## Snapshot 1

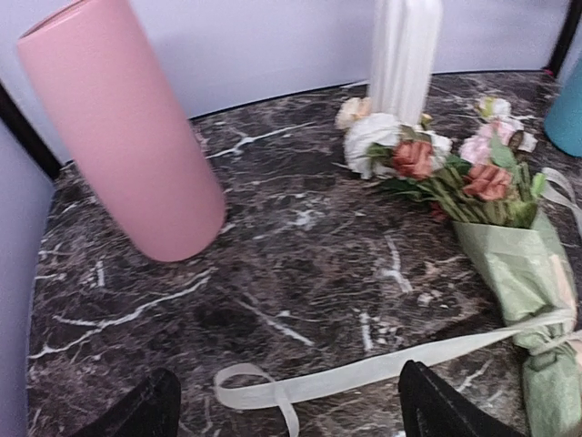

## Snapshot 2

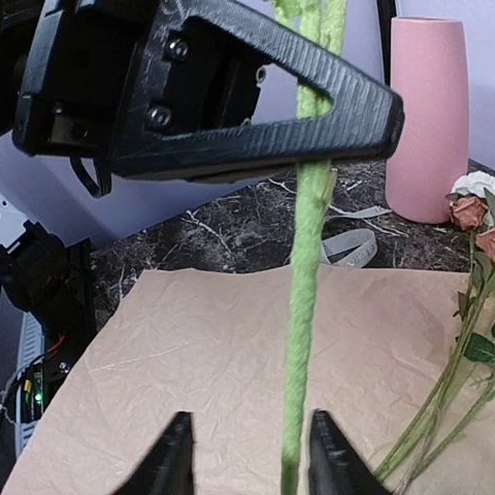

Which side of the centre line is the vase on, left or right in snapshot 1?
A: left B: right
A: left
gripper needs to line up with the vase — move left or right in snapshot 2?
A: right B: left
A: right
